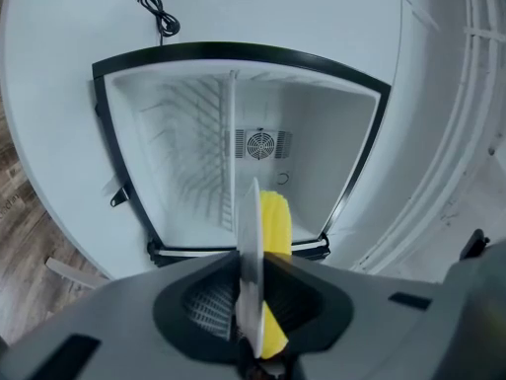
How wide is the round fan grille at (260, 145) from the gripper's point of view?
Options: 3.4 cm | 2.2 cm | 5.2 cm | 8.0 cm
8.0 cm
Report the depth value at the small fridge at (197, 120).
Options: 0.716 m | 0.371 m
0.371 m
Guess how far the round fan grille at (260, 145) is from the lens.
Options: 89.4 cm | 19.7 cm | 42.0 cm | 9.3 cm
42.0 cm
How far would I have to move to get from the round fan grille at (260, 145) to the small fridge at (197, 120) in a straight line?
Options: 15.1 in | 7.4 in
7.4 in
